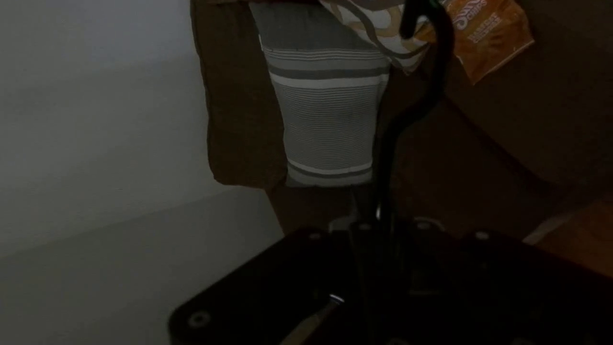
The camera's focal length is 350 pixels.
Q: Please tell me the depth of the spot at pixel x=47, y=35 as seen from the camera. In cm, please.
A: 95.7 centimeters
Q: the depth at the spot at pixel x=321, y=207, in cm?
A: 118.5 centimeters
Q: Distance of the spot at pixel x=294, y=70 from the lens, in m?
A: 0.820 meters
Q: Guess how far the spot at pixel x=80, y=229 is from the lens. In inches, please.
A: 59.9 inches
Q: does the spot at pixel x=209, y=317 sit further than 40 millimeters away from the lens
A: yes
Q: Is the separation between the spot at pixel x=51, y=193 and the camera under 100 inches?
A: yes
